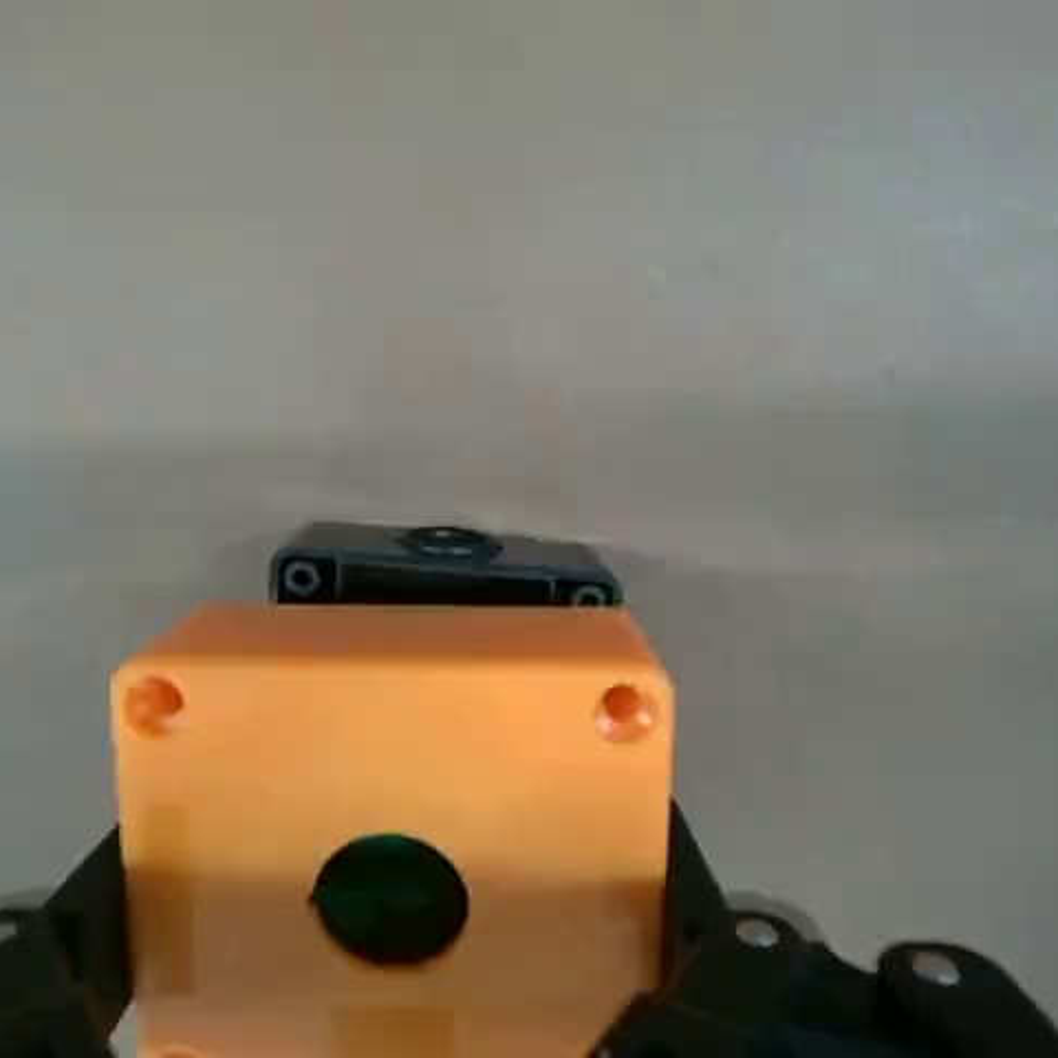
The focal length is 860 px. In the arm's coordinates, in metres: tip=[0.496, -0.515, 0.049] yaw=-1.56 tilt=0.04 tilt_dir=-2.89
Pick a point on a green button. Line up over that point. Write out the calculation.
Green button: pixel (386, 900)
Where the gripper would land: (412, 818)
Gap right in the image ~ -0.001 m
Gap up in the image ~ 0.008 m (measured in the arm's xy plane; from this camera angle, the point appears below the landing spot)
Image right, in the arm's axes = (cos(yaw), sin(yaw)) = (cos(-1.56), sin(-1.56)) = (0.011, -1.000)
Image up, in the arm's axes = (-sin(yaw), cos(yaw)) = (1.000, 0.011)
Move = gap right * image right + gap up * image up = -0.001 * (0.011, -1.000) + 0.008 * (1.000, 0.011) = (0.008, 0.001) m
Target = tip + move = (0.496, -0.515) + (0.008, 0.001) = (0.504, -0.514) m
Length of the move = sqrt(0.008**2 + 0.001**2) = 0.008 m
Lined up before moving (within 0.02 m)? 0.008 < 0.02, so yes
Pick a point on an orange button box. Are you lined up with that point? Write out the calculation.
Orange button box: pixel (386, 726)
Where the gripper would land: (412, 818)
Gap right in the image ~ -0.001 m
Gap up in the image ~ 0.033 m
Image right, in the arm's axes = (cos(yaw), sin(yaw)) = (cos(-1.56), sin(-1.56)) = (0.011, -1.000)
Image up, in the arm's axes = (-sin(yaw), cos(yaw)) = (1.000, 0.011)
Move = gap right * image right + gap up * image up = -0.001 * (0.011, -1.000) + 0.033 * (1.000, 0.011) = (0.033, 0.001) m
Target = tip + move = (0.496, -0.515) + (0.033, 0.001) = (0.529, -0.514) m
Length of the move = sqrt(0.033**2 + 0.001**2) = 0.033 m
Lined up (within 0.02 m)? 0.033 >= 0.02, so no
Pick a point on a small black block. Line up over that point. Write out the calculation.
Small black block: pixel (444, 571)
Where the gripper would land: (412, 818)
Gap right in the image ~ 0.005 m
Gap up in the image ~ 0.043 m
Image right, in the arm's axes = (cos(yaw), sin(yaw)) = (cos(-1.56), sin(-1.56)) = (0.011, -1.000)
Image up, in the arm's axes = (-sin(yaw), cos(yaw)) = (1.000, 0.011)
Move = gap right * image right + gap up * image up = 0.005 * (0.011, -1.000) + 0.043 * (1.000, 0.011) = (0.043, -0.005) m
Target = tip + move = (0.496, -0.515) + (0.043, -0.005) = (0.539, -0.520) m
Length of the move = sqrt(0.043**2 + (-0.005)**2) = 0.043 m
Lined up before moving (within 0.02 m)? 0.043 >= 0.02, so no
